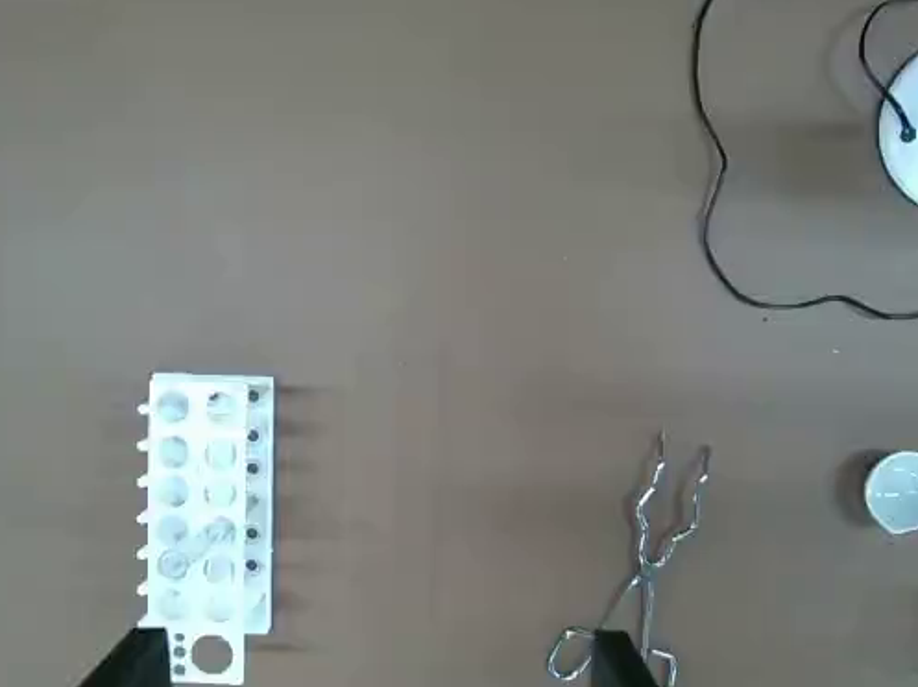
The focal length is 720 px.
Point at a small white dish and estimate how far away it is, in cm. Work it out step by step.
Position in the image: (904, 488)
Edges: (905, 451), (905, 532)
Apparent size = 532 - 451 = 81 px
True size: about 6.8 cm
Distance = focal length * true size / apparent size = 720 * 6.8 / 81 = 60.4 cm
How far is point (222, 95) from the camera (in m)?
0.574
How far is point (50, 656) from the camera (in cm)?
62.1
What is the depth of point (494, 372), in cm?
59.6
